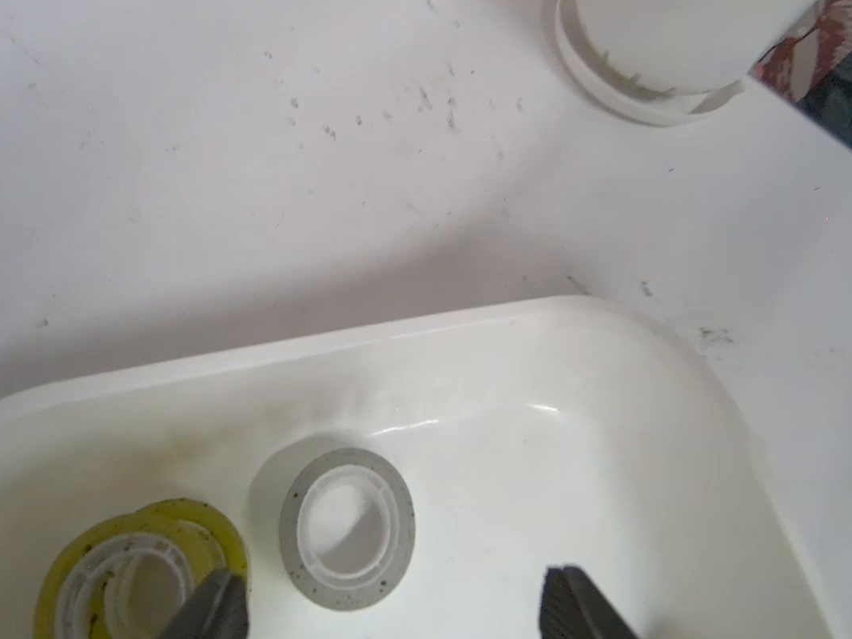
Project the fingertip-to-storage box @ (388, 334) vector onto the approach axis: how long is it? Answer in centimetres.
7.7 cm in the pointing direction.
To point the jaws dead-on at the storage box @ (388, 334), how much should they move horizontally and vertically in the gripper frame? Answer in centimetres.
Approximately 0.3 cm to the left and 0.2 cm up.
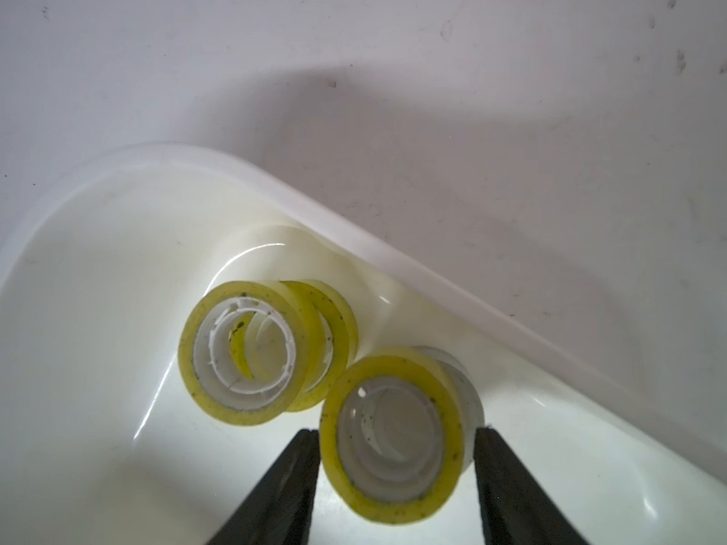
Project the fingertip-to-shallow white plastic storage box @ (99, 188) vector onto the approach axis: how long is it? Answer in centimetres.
1.5 cm in the pointing direction.
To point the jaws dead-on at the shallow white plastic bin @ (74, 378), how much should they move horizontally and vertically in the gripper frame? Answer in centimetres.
Approximately 11.2 cm to the left and 0.8 cm up.
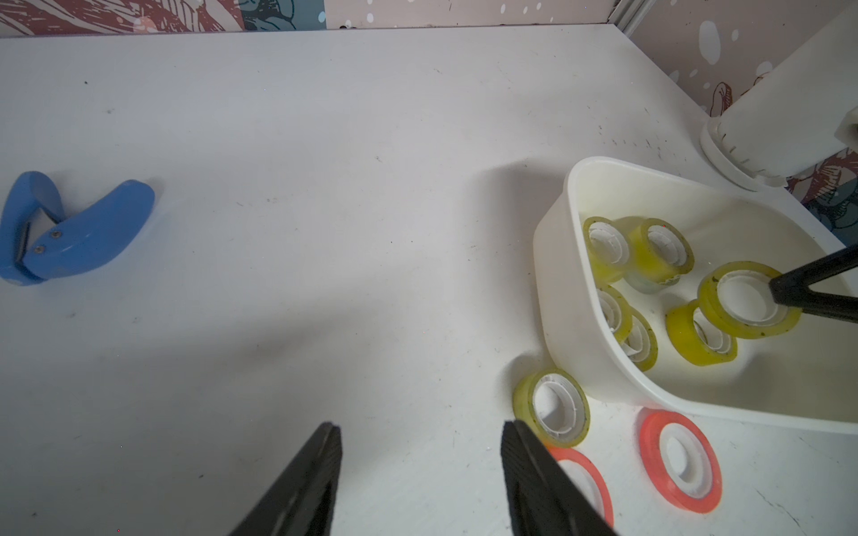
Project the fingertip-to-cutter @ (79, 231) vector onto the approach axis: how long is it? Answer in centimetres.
8.2 cm in the pointing direction.
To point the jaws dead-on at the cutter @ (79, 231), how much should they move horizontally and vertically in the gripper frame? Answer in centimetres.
Approximately 17.6 cm to the left and 3.2 cm up.
